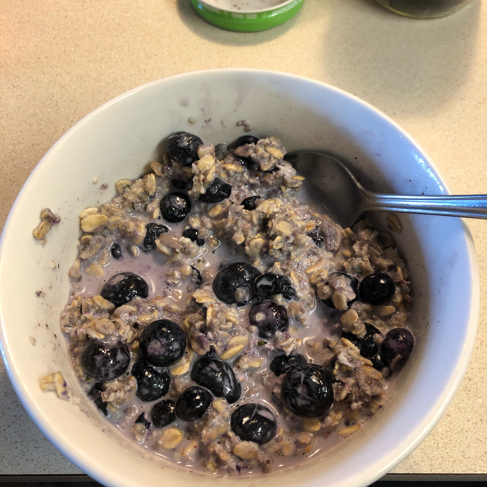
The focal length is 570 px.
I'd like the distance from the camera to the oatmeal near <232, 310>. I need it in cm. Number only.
18.4

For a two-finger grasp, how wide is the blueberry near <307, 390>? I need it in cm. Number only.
1.6

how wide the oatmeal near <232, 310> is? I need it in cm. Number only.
10.9

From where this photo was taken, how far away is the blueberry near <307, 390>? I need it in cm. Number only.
16.5

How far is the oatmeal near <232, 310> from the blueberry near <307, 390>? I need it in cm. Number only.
3.6

